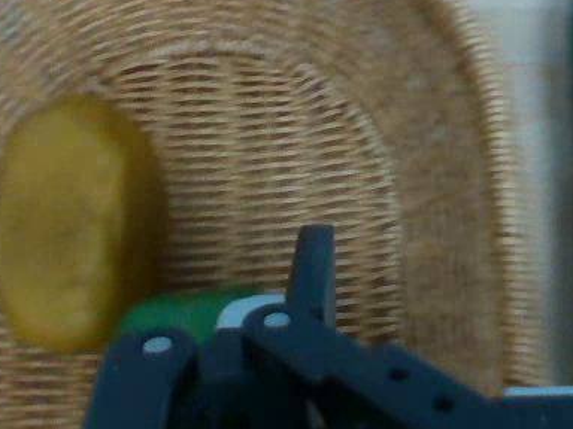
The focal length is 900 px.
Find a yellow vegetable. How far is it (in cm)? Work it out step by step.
Pixel: (79, 209)
Edge pixels: (79, 96), (79, 350)
Size in pixels = 350 - 96 = 254 px
Physical size ≈ 8.8 cm
Depth = focal length * physical size / size in pixels = 900 * 8.8 / 254 = 31.2 cm
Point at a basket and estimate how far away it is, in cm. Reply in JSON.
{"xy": [302, 63], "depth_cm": 36.9}
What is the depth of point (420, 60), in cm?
34.0
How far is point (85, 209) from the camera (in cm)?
30.6
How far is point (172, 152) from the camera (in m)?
0.364
